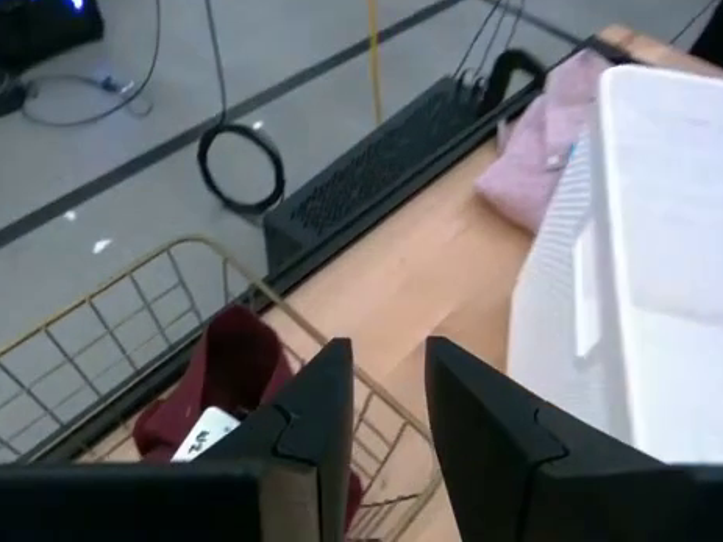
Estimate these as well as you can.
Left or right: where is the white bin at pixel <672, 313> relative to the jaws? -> right
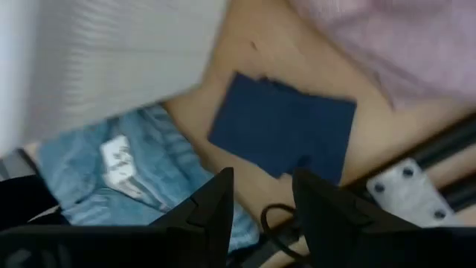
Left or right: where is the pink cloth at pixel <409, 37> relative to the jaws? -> right
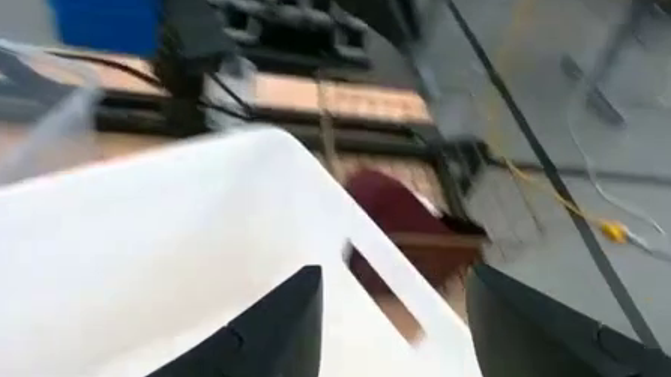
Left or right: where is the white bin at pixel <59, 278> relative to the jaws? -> left
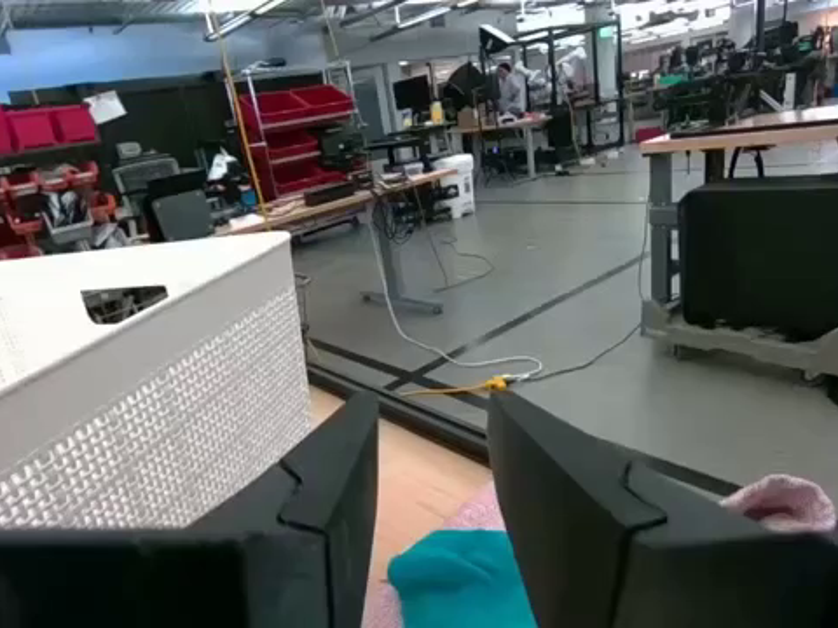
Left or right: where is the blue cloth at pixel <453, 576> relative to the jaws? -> right
